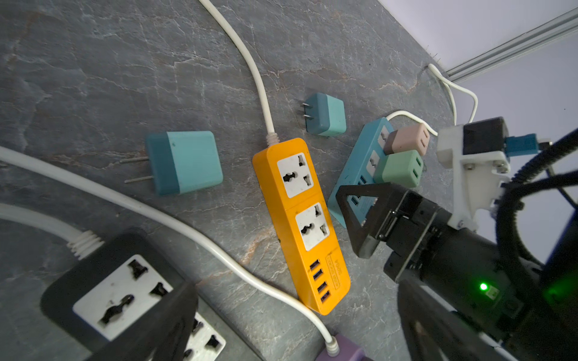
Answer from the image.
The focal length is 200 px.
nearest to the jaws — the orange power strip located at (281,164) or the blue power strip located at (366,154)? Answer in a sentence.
The orange power strip sits closer.
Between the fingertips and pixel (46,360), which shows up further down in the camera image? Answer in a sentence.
Pixel (46,360) is further down in the camera image.
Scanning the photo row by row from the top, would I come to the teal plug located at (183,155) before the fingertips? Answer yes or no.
Yes.
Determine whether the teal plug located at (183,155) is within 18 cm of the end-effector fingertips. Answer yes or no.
yes
